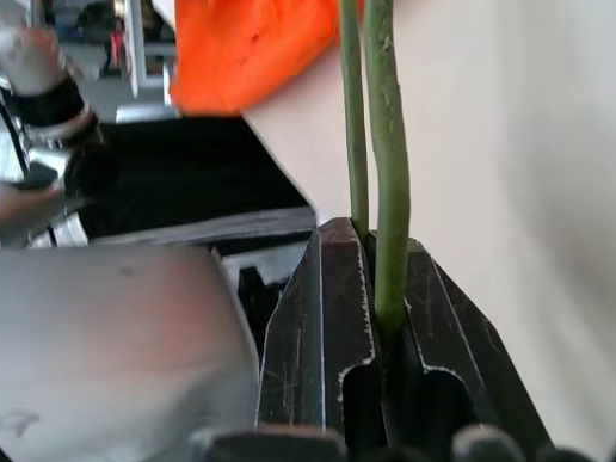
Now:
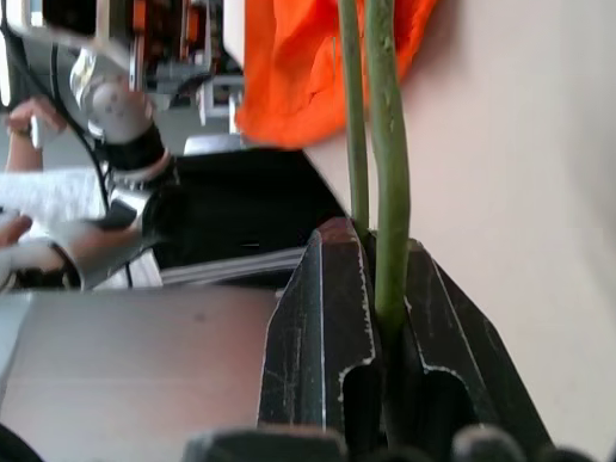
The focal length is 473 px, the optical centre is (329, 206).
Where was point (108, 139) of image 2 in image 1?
[16, 89]
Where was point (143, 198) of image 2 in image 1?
[64, 157]
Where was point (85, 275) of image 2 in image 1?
[1, 237]
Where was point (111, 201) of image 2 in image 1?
[29, 162]
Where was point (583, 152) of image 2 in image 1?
[483, 75]
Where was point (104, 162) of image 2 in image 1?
[16, 119]
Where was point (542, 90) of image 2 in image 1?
[449, 18]
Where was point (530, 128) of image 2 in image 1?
[438, 57]
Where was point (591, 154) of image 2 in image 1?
[490, 77]
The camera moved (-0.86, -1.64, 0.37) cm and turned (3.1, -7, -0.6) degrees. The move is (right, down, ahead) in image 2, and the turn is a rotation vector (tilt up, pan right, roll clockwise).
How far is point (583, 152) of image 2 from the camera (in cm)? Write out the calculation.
Match in image 1: (483, 75)
Lens distortion: small
With the camera's turn undone = (483, 75) rotated by (-3.1, 7, 0.6) degrees = (549, 98)
Parallax in y = 98 - 152 = -54 px
Pixels from centre = 98 - 206 = -108 px
Depth = (focal length * move down - pixels from centre * move ahead) / parallax = (473 * (-1.64) - (-108) * 0.37) / (-54) = (-775.72 - (-39.96)) / (-54) = -735.76 / (-54) = 13.6 cm
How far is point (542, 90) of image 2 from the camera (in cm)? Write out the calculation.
Match in image 1: (449, 18)
Lens distortion: small
With the camera's turn undone = (449, 18) rotated by (-3.1, 7, 0.6) degrees = (512, 42)
Parallax in y = 42 - 90 = -48 px
Pixels from centre = 42 - 206 = -164 px
Depth = (focal length * move down - pixels from centre * move ahead) / parallax = (473 * (-1.64) - (-164) * 0.37) / (-48) = (-775.72 - (-60.68)) / (-48) = -715.04 / (-48) = 14.9 cm
